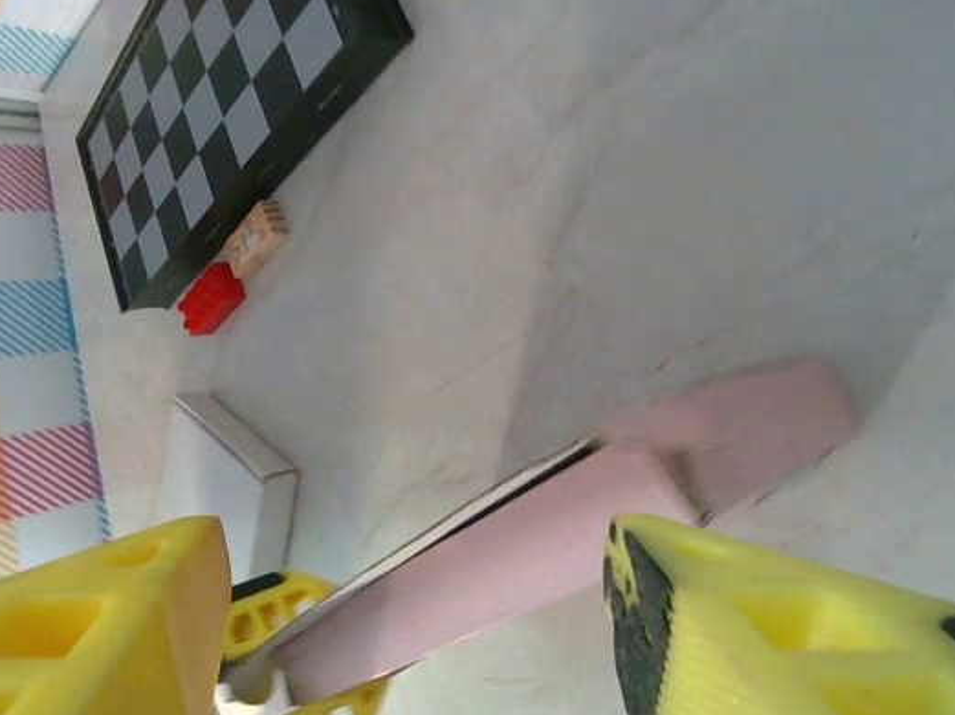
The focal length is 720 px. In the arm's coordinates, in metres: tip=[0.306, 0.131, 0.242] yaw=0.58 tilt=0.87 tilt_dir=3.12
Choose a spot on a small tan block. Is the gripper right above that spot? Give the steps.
Small tan block: at (263, 231)
Going straight down, the gripper lands at: (866, 369)
Error right in the picture ≈ -0.357 m
Error up in the picture ≈ 0.068 m
Picture right, in the arm's axes = (cos(yaw), sin(yaw)) = (cos(0.58), sin(0.58)) = (0.836, 0.548)
Picture up, in the arm's axes = (-sin(yaw), cos(yaw)) = (-0.548, 0.836)
Move = error right * picture right + error up * picture up = -0.357 * (0.836, 0.548) + 0.068 * (-0.548, 0.836) = (-0.336, -0.139) m
Goal = tip + move = (0.306, 0.131) + (-0.336, -0.139) = (-0.030, -0.008) m
Length of the move = sqrt((-0.336)^2 + (-0.139)^2) = 0.364 m
Lined up (within 0.02 m)? 0.364 >= 0.02, so no
